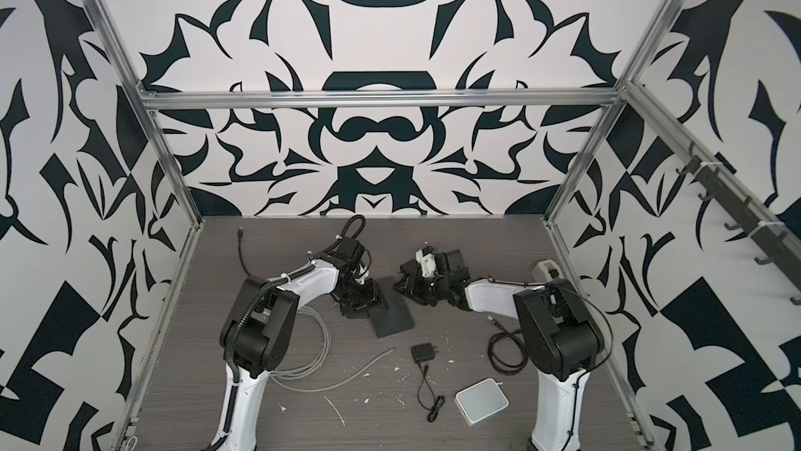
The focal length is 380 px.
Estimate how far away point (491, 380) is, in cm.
87.5
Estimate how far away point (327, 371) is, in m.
0.91
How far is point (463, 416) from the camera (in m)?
0.84
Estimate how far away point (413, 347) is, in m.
0.93
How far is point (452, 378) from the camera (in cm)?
89.4
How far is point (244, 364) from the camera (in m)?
0.60
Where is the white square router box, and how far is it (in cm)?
(483, 399), 85.8 cm
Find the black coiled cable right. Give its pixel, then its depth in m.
(506, 370), 0.907 m
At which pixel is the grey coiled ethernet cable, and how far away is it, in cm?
(314, 379), 89.9 cm
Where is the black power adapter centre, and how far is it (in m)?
(422, 353), 0.923 m
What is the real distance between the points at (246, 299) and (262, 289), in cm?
3.3
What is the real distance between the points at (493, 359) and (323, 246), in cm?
50.2
